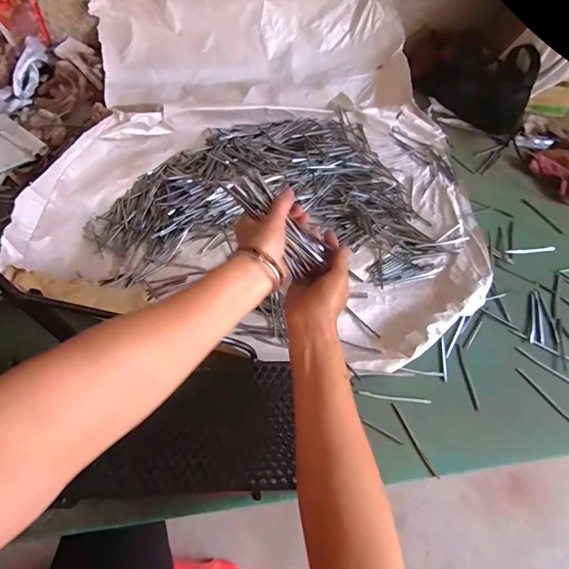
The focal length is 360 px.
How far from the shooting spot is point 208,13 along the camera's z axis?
898 millimetres

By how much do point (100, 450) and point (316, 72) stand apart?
0.99 metres

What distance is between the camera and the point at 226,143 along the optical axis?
2.496 ft

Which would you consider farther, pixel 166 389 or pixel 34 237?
pixel 34 237

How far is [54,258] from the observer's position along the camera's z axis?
0.61m

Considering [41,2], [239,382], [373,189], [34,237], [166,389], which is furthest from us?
[41,2]

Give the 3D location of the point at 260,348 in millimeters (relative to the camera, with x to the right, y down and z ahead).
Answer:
(-36, 95, 534)

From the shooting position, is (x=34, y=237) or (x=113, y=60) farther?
(x=113, y=60)

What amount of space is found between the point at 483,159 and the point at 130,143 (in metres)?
0.79

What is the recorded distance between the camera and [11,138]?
0.76 meters

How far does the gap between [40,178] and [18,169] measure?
16.0 cm

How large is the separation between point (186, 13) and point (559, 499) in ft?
5.46

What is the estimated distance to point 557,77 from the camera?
0.83 m

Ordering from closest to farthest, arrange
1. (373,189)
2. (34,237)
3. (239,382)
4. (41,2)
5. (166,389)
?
1. (166,389)
2. (239,382)
3. (34,237)
4. (373,189)
5. (41,2)

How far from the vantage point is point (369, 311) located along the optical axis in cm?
58.4

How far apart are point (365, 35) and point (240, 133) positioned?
1.608 ft

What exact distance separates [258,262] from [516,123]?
0.80m

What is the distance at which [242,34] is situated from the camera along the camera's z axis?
0.94 m

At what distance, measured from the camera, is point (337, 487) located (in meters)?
0.31

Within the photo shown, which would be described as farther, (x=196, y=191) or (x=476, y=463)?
(x=196, y=191)

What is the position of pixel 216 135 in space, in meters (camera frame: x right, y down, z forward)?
(-0.148, -0.324, 0.782)

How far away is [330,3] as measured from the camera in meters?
0.92

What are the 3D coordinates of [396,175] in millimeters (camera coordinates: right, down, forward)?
(244, -238, 784)
